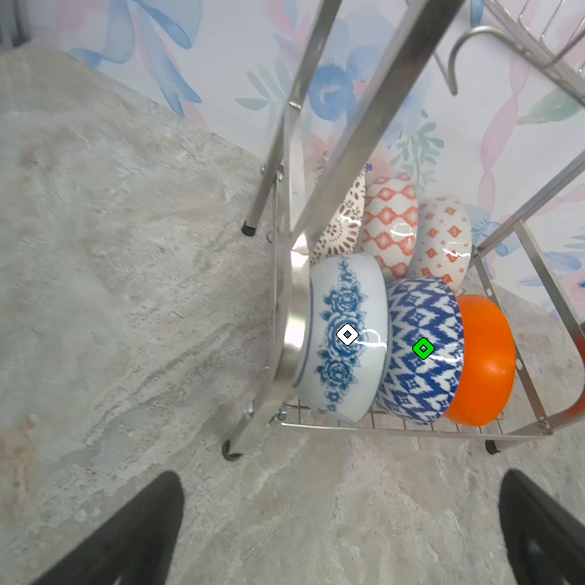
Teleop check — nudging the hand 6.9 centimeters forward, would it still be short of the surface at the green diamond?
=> yes
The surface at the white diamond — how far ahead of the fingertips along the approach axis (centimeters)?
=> 10.2
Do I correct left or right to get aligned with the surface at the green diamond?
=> right
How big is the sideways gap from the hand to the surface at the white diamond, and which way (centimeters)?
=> 0.5 to the right
